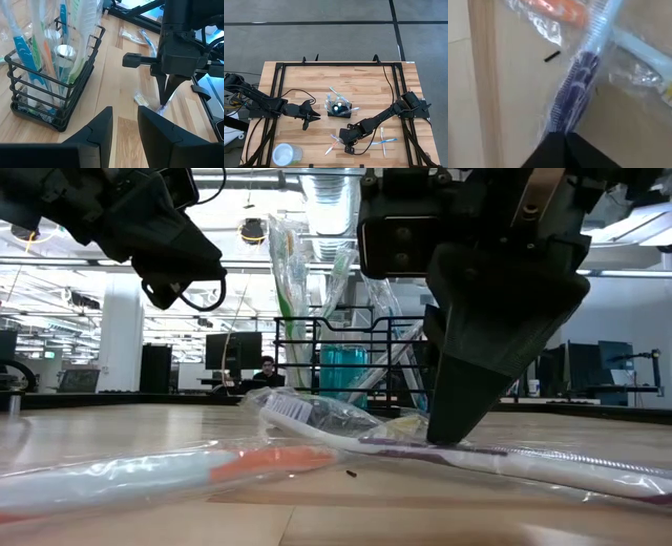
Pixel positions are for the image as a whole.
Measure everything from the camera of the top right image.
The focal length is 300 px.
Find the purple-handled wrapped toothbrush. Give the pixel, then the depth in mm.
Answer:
(583,72), 116 mm

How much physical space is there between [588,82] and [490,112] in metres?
0.047

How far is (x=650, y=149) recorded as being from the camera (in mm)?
112

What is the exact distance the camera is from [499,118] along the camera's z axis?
131mm

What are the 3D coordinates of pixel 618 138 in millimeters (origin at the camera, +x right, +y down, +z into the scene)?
(22, 21, 116)

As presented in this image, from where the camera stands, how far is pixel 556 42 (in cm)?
12.6

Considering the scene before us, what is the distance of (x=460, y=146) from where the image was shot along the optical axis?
137 millimetres

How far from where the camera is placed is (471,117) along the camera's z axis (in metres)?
0.136

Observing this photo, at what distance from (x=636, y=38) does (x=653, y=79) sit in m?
0.016

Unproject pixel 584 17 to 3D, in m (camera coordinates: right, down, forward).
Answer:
(0.010, -0.026, 0.121)

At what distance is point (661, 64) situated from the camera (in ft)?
0.361

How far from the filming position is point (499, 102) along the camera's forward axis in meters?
0.132

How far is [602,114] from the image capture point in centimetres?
11.8

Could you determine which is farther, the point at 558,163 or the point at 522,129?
the point at 522,129

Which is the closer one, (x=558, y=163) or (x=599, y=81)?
(x=558, y=163)

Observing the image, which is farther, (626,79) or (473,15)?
(473,15)

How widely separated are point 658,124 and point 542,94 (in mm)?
46

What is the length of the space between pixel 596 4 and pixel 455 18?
0.068 m
